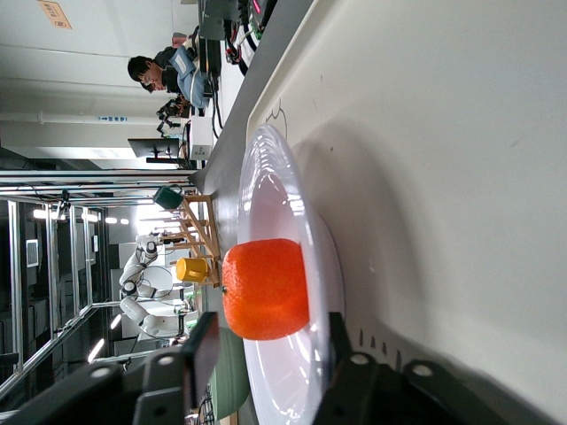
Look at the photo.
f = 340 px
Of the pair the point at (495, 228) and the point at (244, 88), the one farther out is the point at (244, 88).
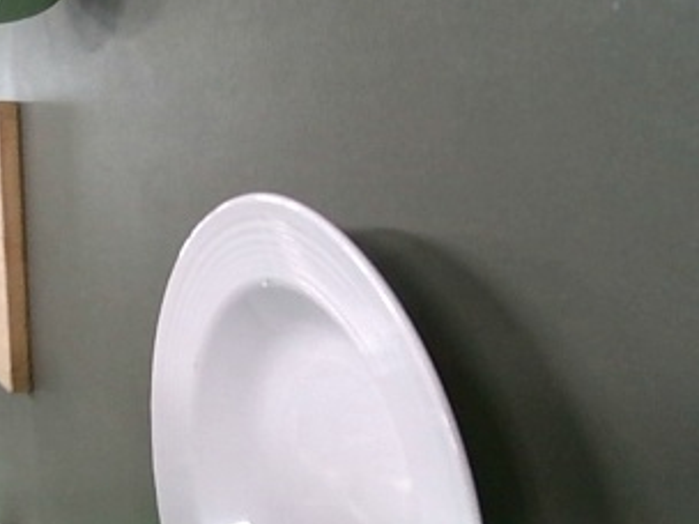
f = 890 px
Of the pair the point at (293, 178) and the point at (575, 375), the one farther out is the point at (293, 178).
